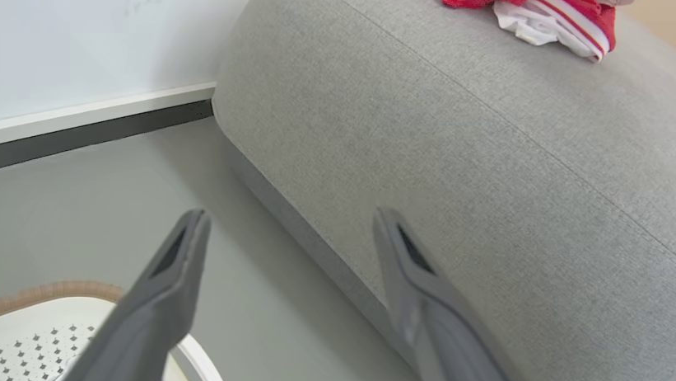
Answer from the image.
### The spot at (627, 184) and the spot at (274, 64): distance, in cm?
About 33.2 cm.

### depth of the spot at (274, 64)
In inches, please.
Close to 17.0 in.

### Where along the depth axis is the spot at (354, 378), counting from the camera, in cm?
Maybe 47.9 cm.

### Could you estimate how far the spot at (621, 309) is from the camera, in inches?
12.7 in or so.

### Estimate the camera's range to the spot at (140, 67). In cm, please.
Estimated at 52.4 cm.

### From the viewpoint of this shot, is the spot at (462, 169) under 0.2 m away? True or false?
false

